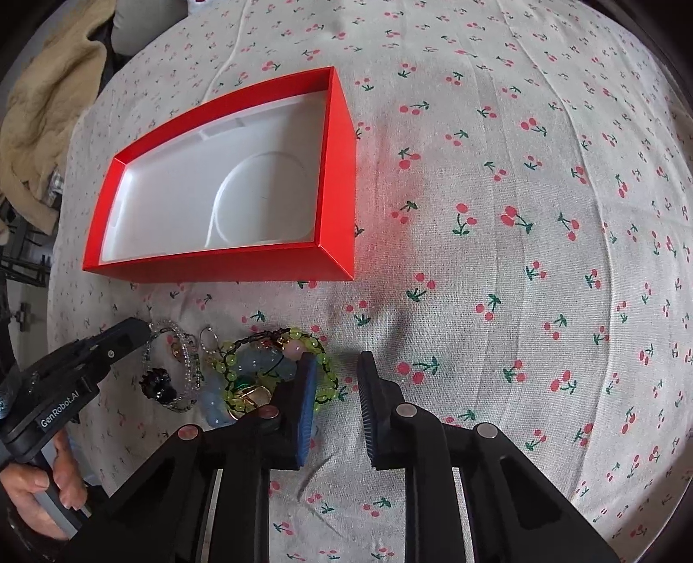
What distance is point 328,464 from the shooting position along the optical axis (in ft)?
0.38

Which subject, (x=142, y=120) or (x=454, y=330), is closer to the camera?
(x=454, y=330)

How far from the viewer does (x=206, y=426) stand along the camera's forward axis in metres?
0.14

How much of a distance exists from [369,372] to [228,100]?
15.3 centimetres

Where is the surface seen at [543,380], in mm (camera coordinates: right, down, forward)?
(98, 42, 95)

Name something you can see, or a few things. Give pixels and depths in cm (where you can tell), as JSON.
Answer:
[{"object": "small black charm", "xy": [158, 383], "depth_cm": 14.3}, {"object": "pale blue beaded bracelet", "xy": [212, 403]}, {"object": "yellow-green beaded bracelet", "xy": [321, 347]}]

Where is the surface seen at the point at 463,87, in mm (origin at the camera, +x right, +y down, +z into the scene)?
(83, -136, 123)

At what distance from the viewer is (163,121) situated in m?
0.20

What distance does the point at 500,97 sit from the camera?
0.12 meters

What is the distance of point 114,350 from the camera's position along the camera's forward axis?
0.13m

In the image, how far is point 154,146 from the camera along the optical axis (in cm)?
13.3

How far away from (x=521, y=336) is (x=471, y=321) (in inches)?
1.09

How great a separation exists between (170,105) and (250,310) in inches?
10.47

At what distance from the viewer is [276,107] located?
0.11 m

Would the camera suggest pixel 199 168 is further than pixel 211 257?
Yes

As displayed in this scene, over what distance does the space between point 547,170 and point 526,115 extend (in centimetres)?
4.4

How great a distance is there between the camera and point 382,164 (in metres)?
0.13

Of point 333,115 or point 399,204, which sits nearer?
point 333,115
